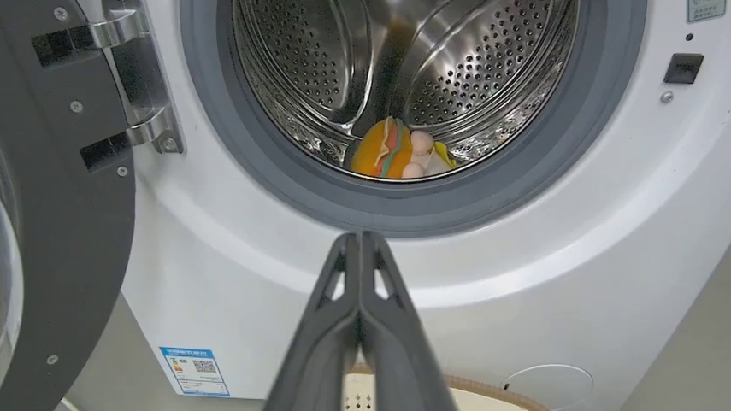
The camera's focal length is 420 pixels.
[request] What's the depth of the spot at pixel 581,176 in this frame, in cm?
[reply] Approximately 37.5 cm.
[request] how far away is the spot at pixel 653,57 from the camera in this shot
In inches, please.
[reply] Maybe 12.6 in.
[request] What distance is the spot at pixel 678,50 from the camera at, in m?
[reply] Depth: 0.316 m.
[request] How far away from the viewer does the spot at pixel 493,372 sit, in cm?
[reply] Its depth is about 50.2 cm.
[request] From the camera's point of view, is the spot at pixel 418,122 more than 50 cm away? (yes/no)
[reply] Yes.
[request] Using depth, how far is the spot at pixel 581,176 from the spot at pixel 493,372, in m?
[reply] It comes to 0.268 m.
